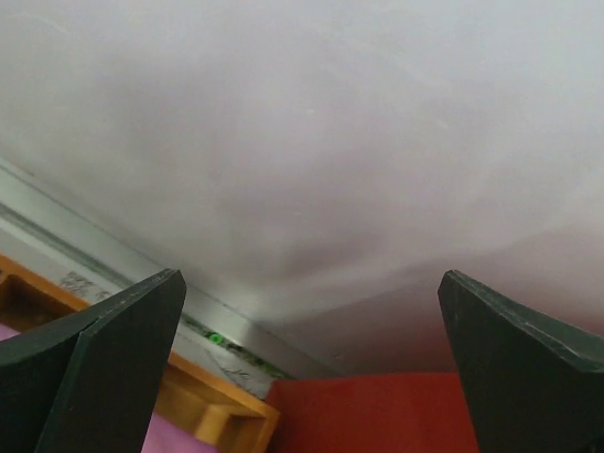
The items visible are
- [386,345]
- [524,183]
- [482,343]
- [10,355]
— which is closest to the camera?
[10,355]

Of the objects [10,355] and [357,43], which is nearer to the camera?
[10,355]

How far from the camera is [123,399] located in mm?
108

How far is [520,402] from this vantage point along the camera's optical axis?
9.1 centimetres

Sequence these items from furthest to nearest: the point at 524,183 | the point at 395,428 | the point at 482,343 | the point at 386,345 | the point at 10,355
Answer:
1. the point at 386,345
2. the point at 395,428
3. the point at 524,183
4. the point at 482,343
5. the point at 10,355

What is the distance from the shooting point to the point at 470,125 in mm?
132

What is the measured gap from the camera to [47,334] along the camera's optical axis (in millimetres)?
92

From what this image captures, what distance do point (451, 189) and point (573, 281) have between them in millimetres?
64

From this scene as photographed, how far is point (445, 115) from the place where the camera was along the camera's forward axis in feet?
0.44

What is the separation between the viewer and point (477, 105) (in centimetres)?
12.6

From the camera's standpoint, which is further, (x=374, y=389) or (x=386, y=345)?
(x=386, y=345)

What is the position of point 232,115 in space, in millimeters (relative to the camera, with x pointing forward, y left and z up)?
(171, 28, 44)

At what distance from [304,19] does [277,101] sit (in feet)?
0.11

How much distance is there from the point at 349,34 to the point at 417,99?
0.094 feet

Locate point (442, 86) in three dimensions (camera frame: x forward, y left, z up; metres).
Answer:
(0.126, -0.042, 0.042)

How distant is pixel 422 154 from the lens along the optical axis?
0.15m

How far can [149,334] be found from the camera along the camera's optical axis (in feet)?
0.41

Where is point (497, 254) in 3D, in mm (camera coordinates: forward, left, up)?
(169, -79, -11)

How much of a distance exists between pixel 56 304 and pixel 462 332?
8.35 inches

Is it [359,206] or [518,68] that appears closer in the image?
[518,68]

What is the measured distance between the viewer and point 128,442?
0.11 meters

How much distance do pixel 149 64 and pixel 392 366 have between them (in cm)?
23.6

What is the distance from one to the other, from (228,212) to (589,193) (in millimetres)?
160
